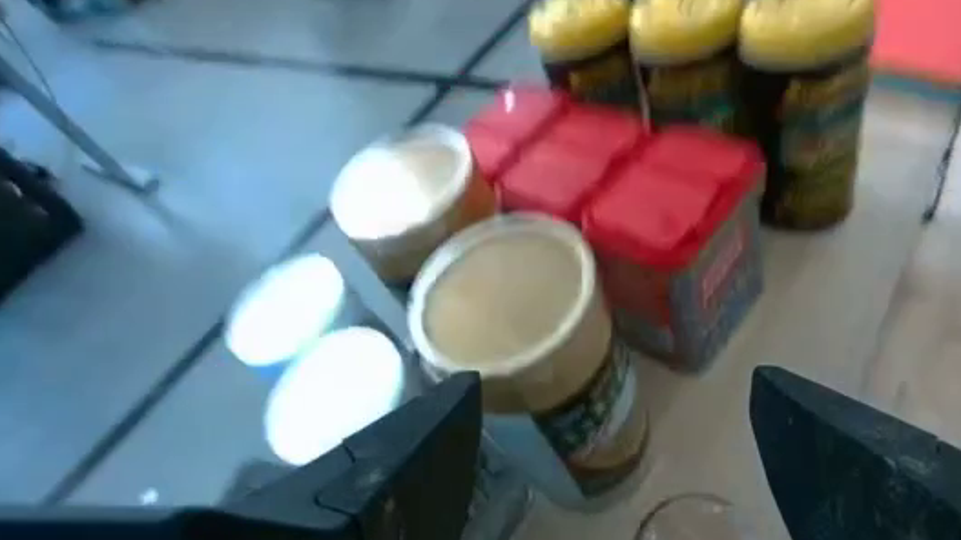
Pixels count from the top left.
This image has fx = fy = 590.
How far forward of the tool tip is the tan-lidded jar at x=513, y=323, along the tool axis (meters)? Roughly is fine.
0.05

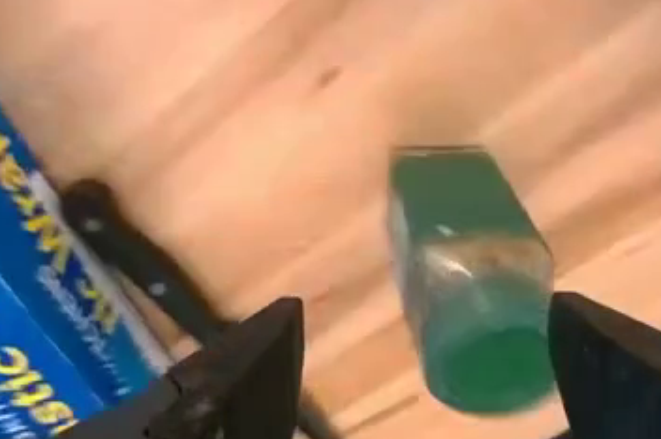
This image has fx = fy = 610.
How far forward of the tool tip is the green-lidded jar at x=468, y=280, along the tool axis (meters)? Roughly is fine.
0.07

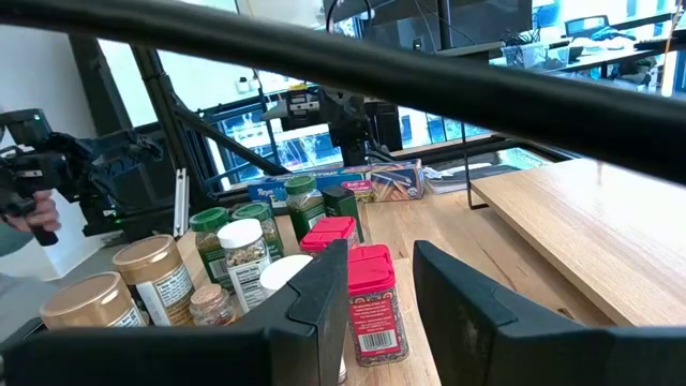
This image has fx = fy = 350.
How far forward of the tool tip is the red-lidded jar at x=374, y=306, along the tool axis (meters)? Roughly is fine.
0.13

